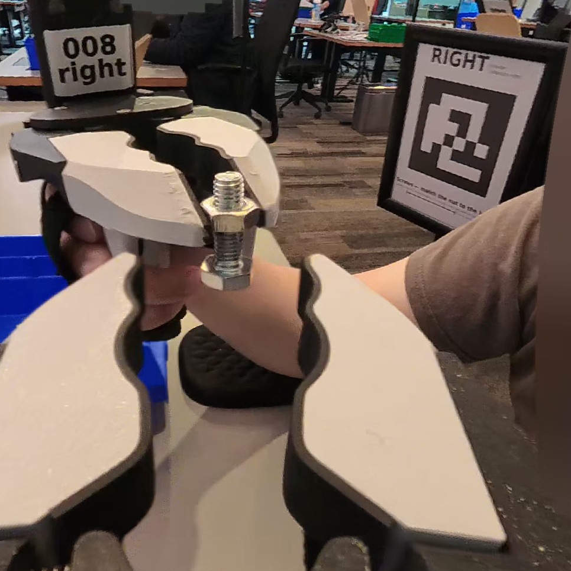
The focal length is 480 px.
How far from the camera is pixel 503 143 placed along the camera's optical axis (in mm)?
728

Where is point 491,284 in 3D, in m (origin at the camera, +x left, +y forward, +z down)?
(-0.153, 0.389, -0.002)

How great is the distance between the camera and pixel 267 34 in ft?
7.43

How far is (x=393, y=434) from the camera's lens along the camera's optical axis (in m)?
0.08

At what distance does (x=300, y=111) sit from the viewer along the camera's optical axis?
5049 mm

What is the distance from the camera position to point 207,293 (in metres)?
0.35

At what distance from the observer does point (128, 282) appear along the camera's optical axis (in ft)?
0.35

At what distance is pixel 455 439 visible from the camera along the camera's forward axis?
7.9 cm

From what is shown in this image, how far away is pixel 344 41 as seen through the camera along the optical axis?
4.30 meters

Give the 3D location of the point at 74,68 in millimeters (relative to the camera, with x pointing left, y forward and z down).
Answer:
(100, 212, -102)

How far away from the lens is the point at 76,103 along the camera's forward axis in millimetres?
219
